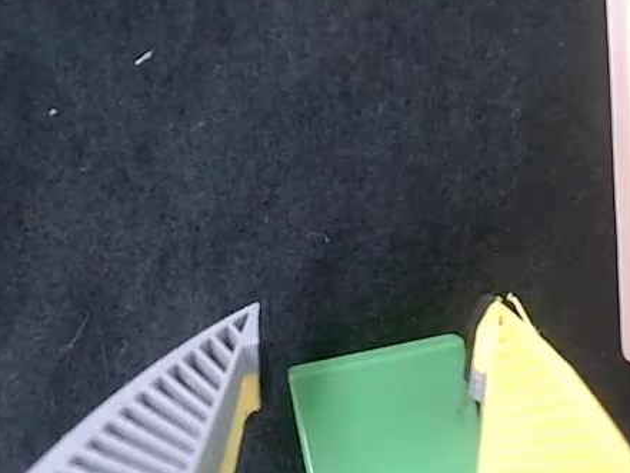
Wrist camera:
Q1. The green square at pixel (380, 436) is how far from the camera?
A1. 5 in.

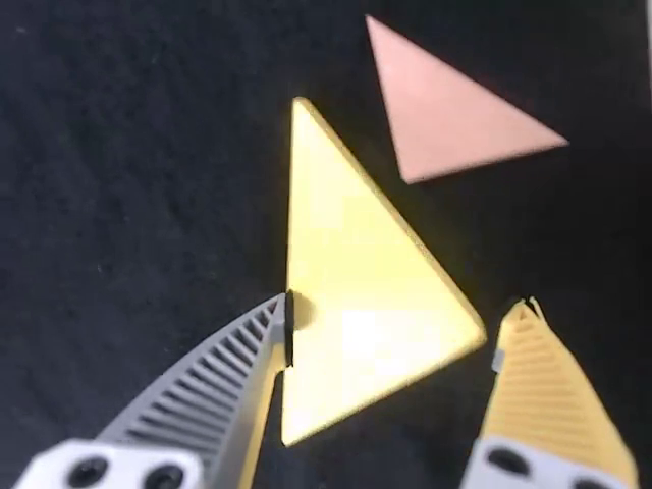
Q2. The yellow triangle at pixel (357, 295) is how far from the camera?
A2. 4 in.

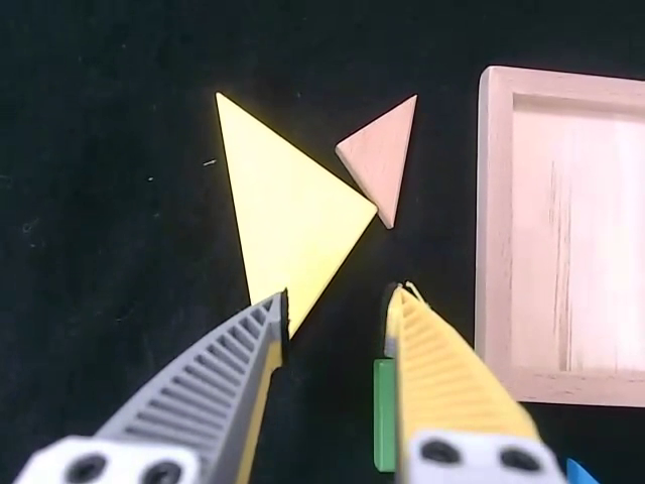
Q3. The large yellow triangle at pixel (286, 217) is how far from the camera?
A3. 6 in.

